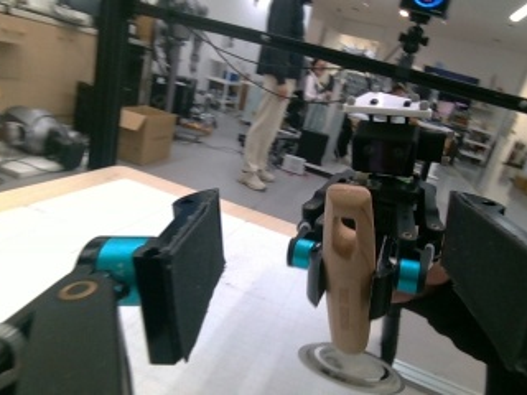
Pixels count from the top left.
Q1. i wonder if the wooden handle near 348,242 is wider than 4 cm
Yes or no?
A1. No

